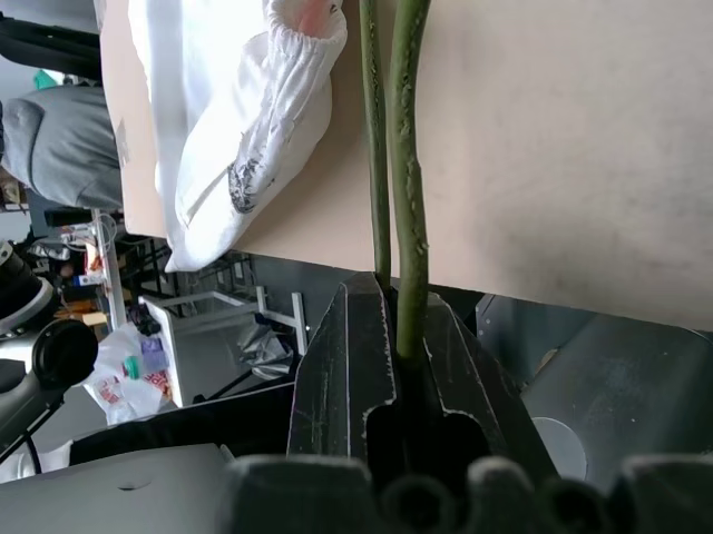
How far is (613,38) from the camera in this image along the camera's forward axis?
3.60 inches

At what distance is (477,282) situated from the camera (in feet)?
0.424

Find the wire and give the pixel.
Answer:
[406, 168]

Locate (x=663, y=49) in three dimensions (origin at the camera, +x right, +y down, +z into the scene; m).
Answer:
(0.061, -0.042, 0.085)

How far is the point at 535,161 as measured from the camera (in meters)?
0.109

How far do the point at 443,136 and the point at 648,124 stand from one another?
0.054 meters

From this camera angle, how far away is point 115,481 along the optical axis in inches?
9.88

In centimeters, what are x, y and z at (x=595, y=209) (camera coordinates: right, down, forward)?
(5.5, -1.3, 9.9)

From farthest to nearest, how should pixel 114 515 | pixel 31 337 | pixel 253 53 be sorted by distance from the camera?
1. pixel 31 337
2. pixel 114 515
3. pixel 253 53

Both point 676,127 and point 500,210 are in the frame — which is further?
point 500,210

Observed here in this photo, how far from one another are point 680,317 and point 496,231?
0.047 metres

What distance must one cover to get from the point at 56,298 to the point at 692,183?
1.404 ft

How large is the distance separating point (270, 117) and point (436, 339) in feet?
0.360

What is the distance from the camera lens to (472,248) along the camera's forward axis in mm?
129

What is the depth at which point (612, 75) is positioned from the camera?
0.093 m

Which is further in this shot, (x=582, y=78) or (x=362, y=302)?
(x=582, y=78)

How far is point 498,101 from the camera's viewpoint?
114 millimetres

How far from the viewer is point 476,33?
115mm
